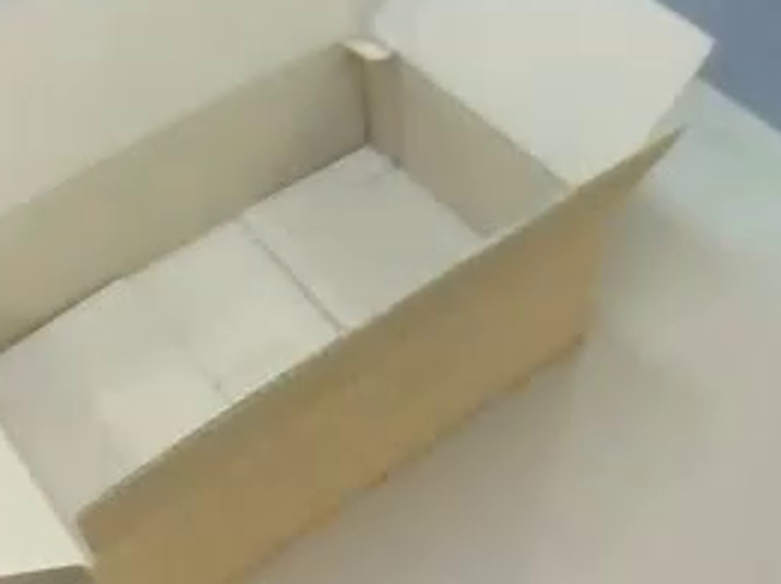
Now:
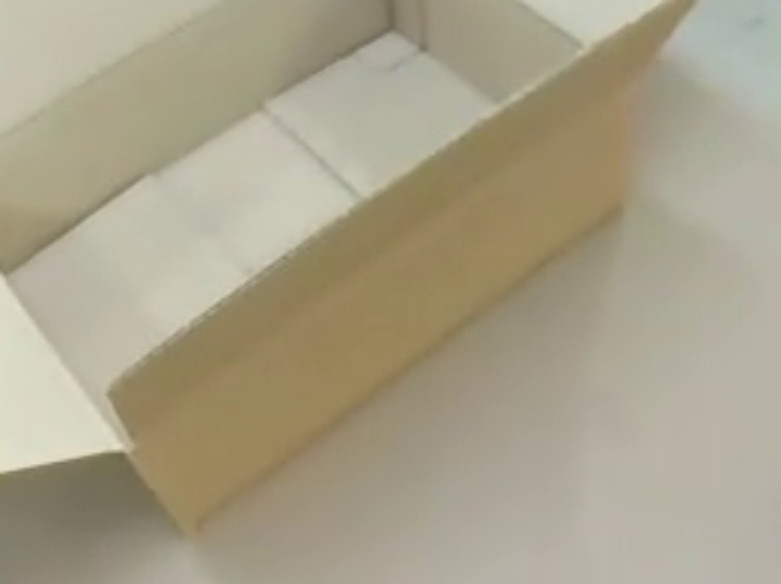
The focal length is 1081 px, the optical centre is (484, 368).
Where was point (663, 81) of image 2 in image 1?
[635, 210]
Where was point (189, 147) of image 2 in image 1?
[161, 253]
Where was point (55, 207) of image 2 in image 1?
[26, 305]
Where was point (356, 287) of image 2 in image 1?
[323, 415]
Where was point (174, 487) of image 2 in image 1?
out of view
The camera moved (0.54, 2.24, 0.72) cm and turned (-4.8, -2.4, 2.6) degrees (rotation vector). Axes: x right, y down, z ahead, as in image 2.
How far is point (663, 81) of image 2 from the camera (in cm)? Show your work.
In image 1: (635, 210)
Lens distortion: too large to triangulate
Estimated depth: about 75.6 cm
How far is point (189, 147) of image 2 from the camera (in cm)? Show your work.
In image 1: (161, 253)
Lens distortion: too large to triangulate
Estimated depth: about 74.2 cm
